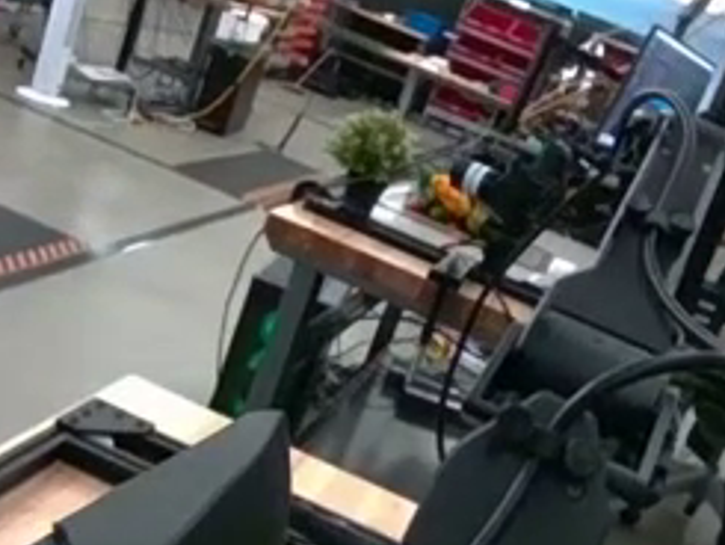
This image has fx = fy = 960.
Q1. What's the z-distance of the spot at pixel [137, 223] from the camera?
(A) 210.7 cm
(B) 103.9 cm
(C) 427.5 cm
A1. C

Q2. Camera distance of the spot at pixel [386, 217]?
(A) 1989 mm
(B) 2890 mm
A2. A

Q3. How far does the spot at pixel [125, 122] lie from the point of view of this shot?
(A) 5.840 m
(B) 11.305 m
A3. A

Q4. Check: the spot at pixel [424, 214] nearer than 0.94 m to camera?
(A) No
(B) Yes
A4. A

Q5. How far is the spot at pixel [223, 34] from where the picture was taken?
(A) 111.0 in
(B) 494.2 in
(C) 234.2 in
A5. C

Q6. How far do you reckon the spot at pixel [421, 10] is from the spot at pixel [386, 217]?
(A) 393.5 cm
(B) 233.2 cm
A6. A

